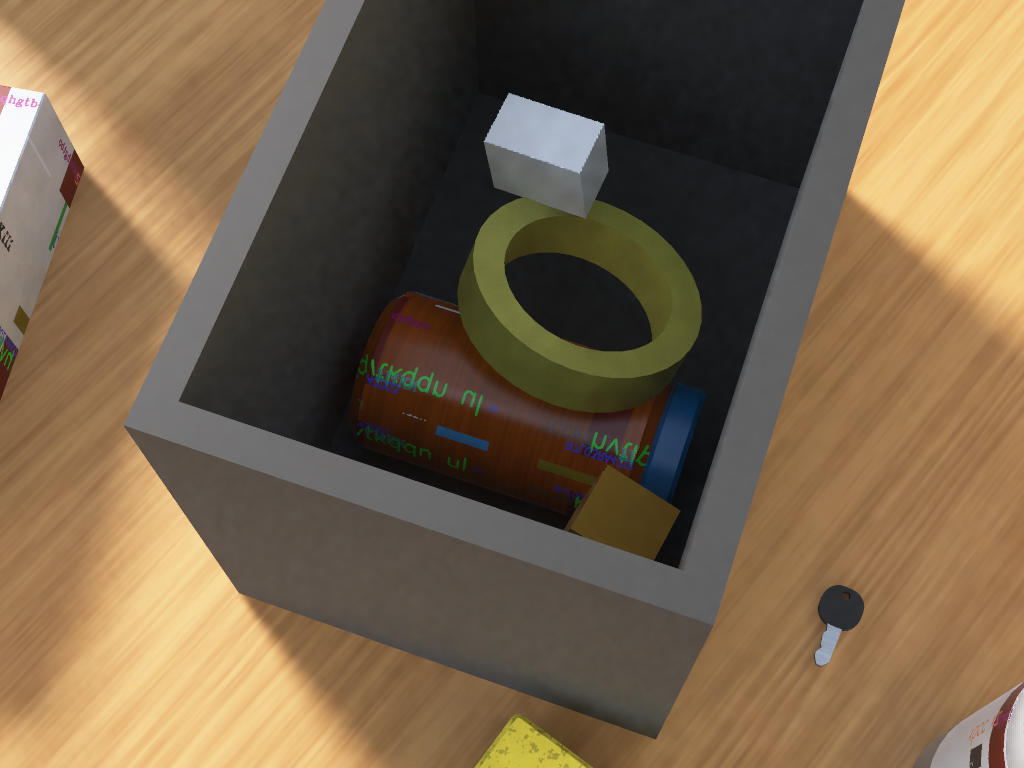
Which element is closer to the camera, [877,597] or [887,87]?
[877,597]

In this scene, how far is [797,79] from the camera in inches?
27.34

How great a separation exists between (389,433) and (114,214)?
0.211 m

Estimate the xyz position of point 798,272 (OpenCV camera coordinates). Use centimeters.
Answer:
(9.7, -3.8, 51.7)

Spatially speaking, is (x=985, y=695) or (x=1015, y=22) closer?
(x=985, y=695)

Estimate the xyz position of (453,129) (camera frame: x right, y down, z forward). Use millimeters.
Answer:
(-29, -128, 768)

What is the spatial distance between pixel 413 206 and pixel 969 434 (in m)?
0.287

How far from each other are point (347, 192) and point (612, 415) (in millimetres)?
146

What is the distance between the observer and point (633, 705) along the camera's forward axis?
0.625m

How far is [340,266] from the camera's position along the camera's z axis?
0.643 m

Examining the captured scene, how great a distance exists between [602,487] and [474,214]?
201 mm

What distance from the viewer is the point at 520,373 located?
2.066ft

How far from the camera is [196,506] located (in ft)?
1.868

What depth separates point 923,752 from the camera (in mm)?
667

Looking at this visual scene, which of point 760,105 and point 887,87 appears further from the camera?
point 887,87

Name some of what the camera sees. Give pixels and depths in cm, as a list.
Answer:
- key (837,618): 69.2 cm

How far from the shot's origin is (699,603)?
0.475m

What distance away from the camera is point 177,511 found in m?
0.717
